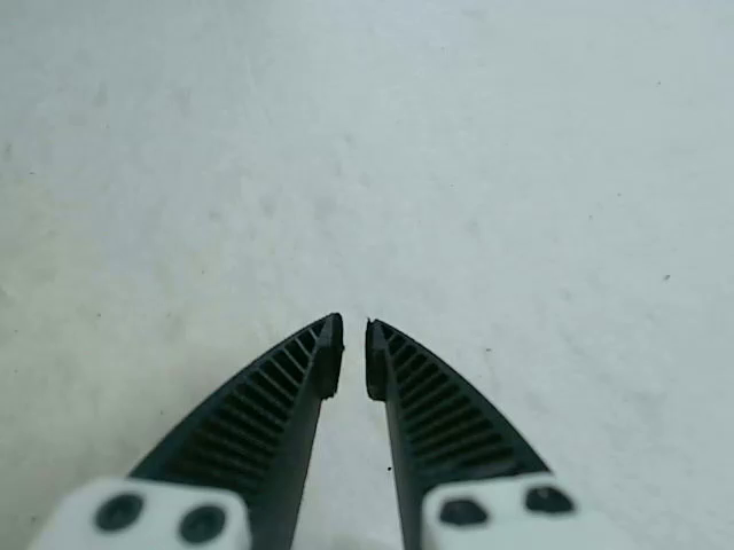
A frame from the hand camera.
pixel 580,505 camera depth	8 centimeters
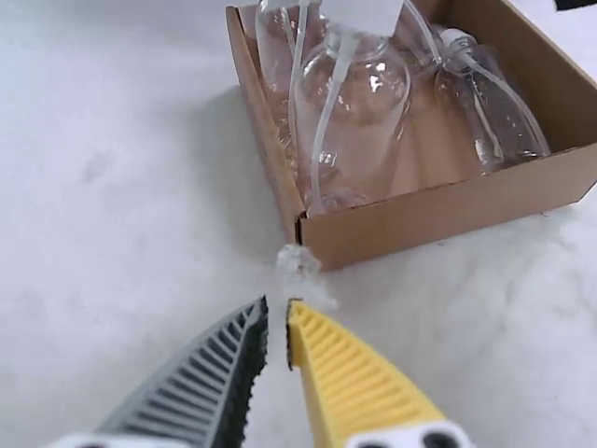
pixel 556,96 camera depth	21 centimeters
